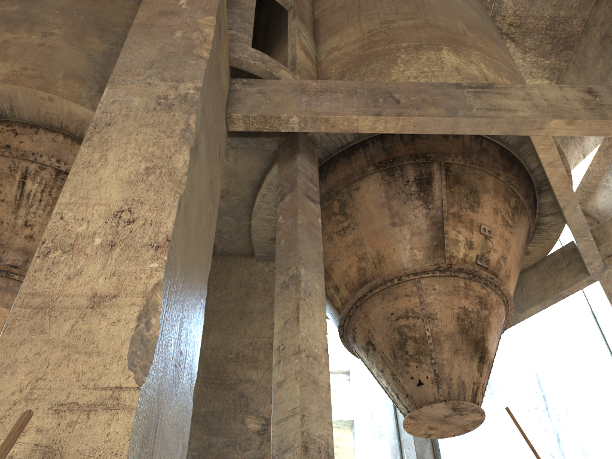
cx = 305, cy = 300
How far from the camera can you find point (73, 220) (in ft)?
8.65

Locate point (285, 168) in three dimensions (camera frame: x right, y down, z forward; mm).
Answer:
(-208, -1372, 5447)

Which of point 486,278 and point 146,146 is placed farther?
point 486,278

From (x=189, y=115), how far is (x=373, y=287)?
2881 mm

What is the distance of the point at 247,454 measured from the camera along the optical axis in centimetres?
556

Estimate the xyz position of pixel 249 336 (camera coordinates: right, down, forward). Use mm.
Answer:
(-700, 449, 6506)

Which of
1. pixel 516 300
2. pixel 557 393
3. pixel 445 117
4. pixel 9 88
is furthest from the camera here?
pixel 557 393

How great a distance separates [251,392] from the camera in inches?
237

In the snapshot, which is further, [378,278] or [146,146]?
[378,278]

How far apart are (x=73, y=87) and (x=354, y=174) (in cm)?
313

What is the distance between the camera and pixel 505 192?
5859 mm

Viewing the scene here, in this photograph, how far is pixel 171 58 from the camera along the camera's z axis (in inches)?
146

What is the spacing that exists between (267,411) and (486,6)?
338 inches

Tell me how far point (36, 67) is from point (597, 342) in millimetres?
26150

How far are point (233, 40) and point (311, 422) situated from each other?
3904mm

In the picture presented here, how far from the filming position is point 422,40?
20.0 ft

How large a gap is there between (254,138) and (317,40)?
207 cm

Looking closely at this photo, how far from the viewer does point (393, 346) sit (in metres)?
5.39

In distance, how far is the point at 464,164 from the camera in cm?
567

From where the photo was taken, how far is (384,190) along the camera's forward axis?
5655mm

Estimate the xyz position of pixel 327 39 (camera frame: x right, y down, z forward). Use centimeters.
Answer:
(28, -333, 670)

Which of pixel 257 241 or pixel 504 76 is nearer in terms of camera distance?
pixel 504 76

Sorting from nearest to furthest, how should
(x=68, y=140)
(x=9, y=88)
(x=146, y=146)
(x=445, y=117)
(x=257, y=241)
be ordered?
(x=146, y=146) < (x=445, y=117) < (x=9, y=88) < (x=68, y=140) < (x=257, y=241)
